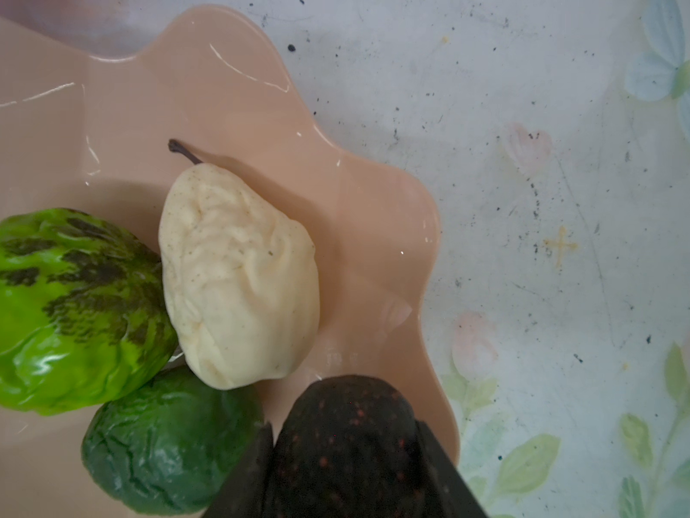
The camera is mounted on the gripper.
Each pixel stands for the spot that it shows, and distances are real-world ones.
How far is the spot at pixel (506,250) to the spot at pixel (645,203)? 116 mm.
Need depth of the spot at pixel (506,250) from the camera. 197 mm.
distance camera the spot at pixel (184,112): 132 mm.
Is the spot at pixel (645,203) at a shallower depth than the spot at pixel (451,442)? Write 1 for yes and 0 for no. 0
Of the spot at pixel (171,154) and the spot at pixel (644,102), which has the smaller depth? The spot at pixel (171,154).
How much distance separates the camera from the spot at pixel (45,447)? 131 mm.
